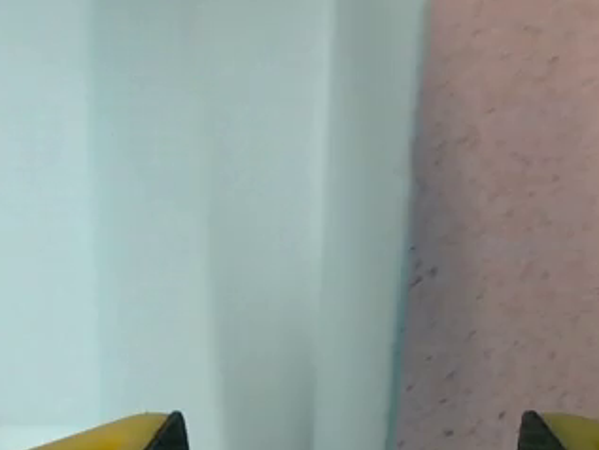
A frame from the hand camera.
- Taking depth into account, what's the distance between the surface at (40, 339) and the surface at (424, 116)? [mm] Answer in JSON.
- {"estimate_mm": 187}
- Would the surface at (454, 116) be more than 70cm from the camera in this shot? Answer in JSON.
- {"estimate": false}
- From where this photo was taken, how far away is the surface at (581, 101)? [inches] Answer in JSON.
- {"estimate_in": 14.9}
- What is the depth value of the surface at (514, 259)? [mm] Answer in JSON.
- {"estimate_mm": 355}
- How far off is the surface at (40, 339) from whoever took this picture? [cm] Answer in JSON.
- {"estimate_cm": 23.9}
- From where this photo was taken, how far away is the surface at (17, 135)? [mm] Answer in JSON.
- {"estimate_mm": 225}
